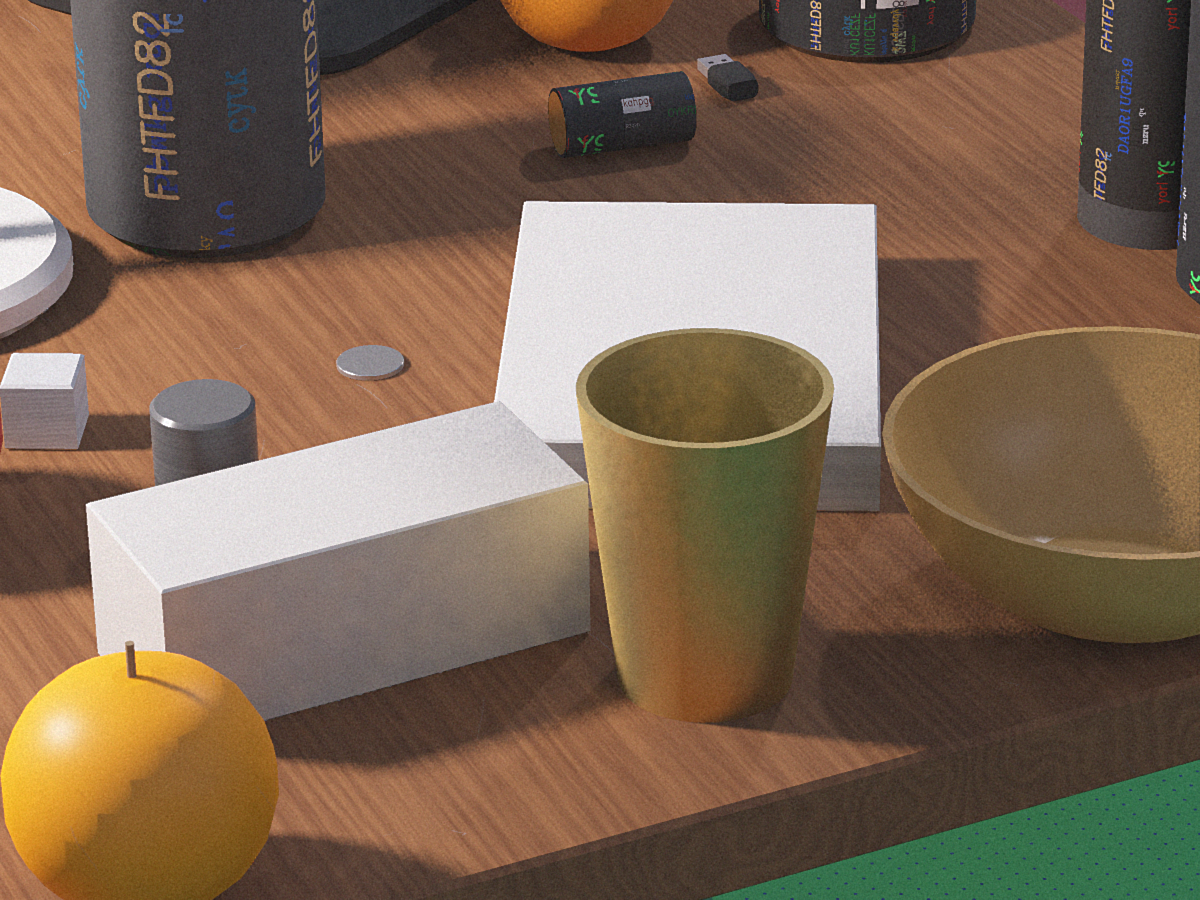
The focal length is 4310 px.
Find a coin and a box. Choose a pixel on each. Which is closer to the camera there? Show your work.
Coin: at (370, 362), depth ≈ 144.3 cm
Box: at (351, 560), depth ≈ 123.9 cm
Depths: 123.9 < 144.3
Answer: box
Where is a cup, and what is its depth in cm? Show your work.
Pixel: (705, 512)
Edges: (695, 328), (752, 714)
Span in the image = √((752 - 695)² + (714 - 328)²) = 390 px
Physical span ≈ 11.3 cm
Depth = focal length · physical span / span in the image = 4310 · 11.3 / 390 = 124.9 cm
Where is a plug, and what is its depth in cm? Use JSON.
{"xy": [728, 77], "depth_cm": 163.1}
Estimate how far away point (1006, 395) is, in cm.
134.3
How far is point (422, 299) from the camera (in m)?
1.489
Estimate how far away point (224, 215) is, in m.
1.507
